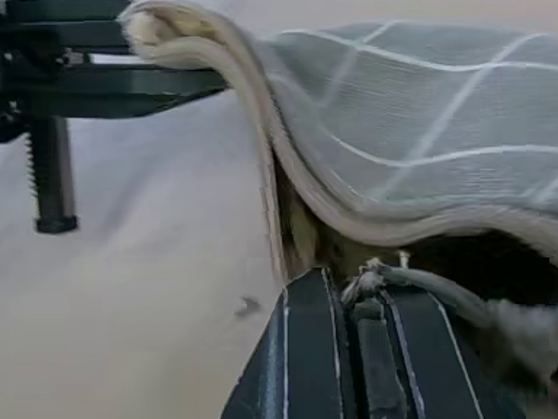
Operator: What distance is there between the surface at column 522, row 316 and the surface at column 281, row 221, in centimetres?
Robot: Approx. 5.1cm
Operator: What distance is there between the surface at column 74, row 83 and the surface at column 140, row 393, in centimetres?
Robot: Approx. 8.9cm
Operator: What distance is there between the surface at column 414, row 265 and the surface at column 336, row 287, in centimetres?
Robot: Approx. 1.6cm
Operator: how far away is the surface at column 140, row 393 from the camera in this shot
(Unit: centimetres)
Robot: Approx. 15.7cm
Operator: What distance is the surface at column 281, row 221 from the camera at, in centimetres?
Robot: Approx. 11.4cm
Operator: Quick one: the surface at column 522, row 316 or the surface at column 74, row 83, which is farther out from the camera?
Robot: The surface at column 74, row 83
